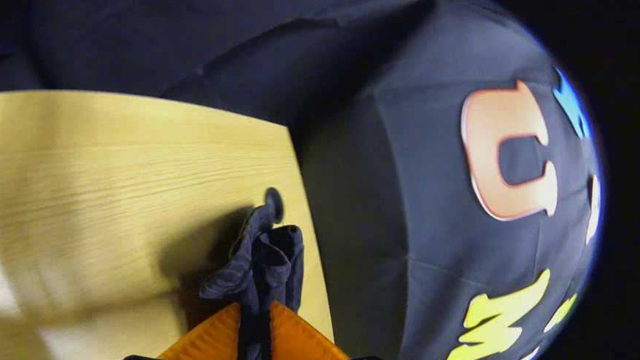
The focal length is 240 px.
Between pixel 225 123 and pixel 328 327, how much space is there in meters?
0.489

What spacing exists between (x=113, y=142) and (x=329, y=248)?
0.393 m

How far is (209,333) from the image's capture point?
0.257ft

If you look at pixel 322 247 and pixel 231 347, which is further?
pixel 322 247

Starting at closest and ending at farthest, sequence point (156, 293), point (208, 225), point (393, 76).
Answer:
point (156, 293), point (208, 225), point (393, 76)

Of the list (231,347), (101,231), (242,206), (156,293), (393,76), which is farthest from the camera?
(393,76)

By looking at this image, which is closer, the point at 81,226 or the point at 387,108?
the point at 81,226

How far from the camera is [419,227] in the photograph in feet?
1.234

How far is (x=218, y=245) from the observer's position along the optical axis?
193mm

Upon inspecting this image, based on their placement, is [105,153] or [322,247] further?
[322,247]

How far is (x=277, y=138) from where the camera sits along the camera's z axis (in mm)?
377

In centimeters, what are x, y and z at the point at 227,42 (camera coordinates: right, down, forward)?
(-16.0, -32.9, 38.0)

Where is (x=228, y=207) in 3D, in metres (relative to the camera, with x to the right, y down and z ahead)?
(-0.091, 0.031, 0.221)

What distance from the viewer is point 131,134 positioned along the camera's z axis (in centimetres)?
13.5

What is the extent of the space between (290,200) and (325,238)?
12.2 centimetres

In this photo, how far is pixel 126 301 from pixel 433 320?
0.527m

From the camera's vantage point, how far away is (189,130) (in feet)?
0.640

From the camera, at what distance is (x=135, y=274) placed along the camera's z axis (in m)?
0.107

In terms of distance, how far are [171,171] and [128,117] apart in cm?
6.6

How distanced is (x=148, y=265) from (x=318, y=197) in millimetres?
328

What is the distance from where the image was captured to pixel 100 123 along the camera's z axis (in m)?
0.110

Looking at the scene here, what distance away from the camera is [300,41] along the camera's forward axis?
390mm

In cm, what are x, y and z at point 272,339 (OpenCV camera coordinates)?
(-1.7, 8.3, 8.3)
